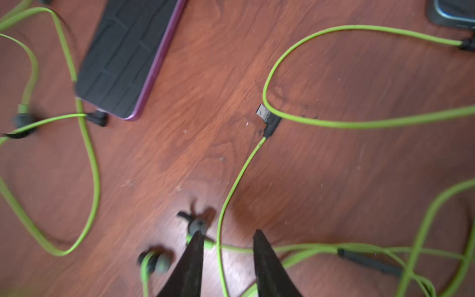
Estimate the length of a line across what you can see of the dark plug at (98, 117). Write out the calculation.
Real size ~ 1.9 cm
Edges: (87, 113), (108, 121)
Size in pixels = sqrt((108 - 87)**2 + (121 - 113)**2) = 22 px
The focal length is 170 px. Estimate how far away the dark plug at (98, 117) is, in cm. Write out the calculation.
Depth = focal length * real size / size in pixels = 170 * 1.9 / 22 = 14.7 cm
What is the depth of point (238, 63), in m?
0.13
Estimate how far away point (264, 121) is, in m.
0.12
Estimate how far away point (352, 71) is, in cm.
12.0
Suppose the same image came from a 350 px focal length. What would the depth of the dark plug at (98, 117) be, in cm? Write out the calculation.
Depth = focal length * real size / size in pixels = 350 * 1.9 / 22 = 30.2 cm
